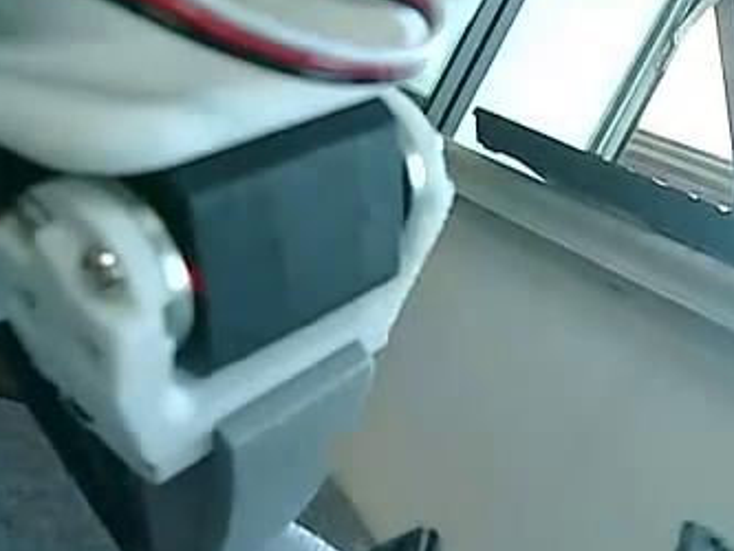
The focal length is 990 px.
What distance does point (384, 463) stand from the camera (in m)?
0.650

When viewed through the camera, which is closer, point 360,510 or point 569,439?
point 569,439

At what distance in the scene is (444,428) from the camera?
2.020 ft

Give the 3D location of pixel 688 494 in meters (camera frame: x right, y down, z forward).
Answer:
(0.163, 0.111, 0.482)

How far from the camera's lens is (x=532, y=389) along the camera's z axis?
56.8cm

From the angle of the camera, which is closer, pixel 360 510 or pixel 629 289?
pixel 629 289

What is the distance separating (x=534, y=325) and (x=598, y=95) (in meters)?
0.240

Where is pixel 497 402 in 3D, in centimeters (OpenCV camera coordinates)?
(7.7, 7.5, 58.6)

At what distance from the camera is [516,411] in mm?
575

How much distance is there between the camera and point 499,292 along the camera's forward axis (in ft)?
1.958

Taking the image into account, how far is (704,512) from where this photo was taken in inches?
18.67

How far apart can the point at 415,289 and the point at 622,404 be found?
17.8 centimetres

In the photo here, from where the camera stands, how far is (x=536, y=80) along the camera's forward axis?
69.8cm

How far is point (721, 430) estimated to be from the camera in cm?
47.5

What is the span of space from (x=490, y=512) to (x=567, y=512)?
0.057 meters

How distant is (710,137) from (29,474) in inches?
28.79

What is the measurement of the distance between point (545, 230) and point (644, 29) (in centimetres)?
25.9

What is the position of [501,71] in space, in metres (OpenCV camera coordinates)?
(0.091, -0.137, 0.678)

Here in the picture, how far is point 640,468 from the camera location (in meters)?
0.506

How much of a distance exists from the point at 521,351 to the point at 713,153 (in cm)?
52.0
